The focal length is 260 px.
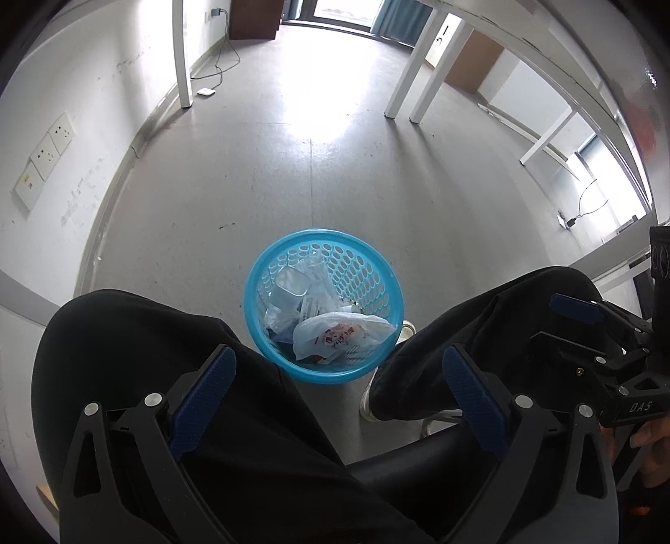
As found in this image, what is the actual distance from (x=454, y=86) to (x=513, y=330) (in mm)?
2503

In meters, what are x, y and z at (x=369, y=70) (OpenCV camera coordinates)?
(0.212, -1.427, 1.348)

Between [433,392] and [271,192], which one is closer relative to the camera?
[433,392]

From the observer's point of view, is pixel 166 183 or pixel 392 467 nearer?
pixel 392 467

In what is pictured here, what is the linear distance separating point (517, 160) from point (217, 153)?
185.8 centimetres

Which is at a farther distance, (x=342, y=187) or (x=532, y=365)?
(x=342, y=187)

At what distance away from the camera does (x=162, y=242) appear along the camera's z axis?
0.601 meters

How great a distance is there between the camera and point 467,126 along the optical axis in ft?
4.371

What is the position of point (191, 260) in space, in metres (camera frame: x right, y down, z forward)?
(-0.391, -0.042, 0.607)

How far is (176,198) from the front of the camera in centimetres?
66.1

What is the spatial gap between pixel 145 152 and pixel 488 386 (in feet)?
3.727

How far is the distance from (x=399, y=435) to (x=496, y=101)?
2.586 m

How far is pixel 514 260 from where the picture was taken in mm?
923

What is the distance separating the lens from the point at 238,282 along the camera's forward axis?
0.619 meters

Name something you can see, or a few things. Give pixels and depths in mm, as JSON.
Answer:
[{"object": "dark chair", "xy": [411, 460], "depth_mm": 204}, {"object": "floor", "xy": [326, 180], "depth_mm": 819}]

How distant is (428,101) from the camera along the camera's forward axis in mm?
985

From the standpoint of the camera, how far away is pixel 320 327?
0.424m

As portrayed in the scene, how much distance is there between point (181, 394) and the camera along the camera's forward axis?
0.217ft
